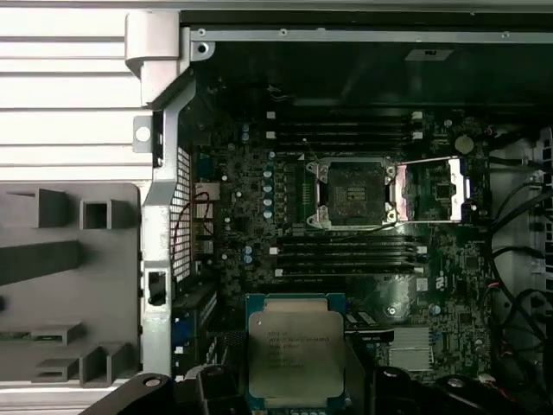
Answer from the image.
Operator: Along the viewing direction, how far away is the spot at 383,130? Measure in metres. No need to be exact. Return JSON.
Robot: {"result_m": 0.35}
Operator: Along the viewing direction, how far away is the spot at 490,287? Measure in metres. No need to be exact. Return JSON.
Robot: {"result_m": 0.34}
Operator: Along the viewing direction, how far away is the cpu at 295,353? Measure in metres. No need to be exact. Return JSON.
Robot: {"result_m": 0.15}
